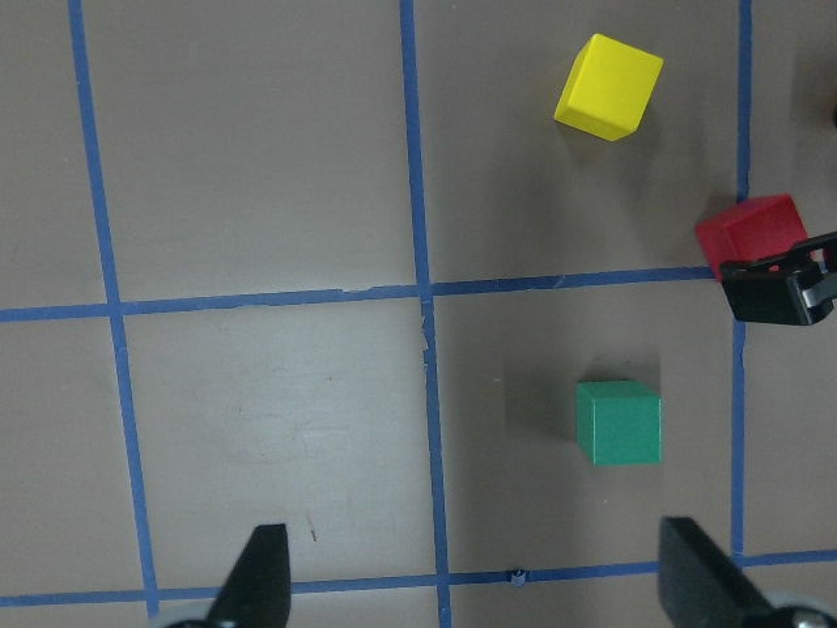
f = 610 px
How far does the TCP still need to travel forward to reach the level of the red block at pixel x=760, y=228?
26.1 centimeters

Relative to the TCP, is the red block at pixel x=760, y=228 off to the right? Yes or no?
yes

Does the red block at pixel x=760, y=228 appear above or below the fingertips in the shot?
above

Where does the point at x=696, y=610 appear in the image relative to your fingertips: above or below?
below

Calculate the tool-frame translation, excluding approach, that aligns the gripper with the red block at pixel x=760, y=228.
21.4 centimeters to the right, 8.8 centimeters up

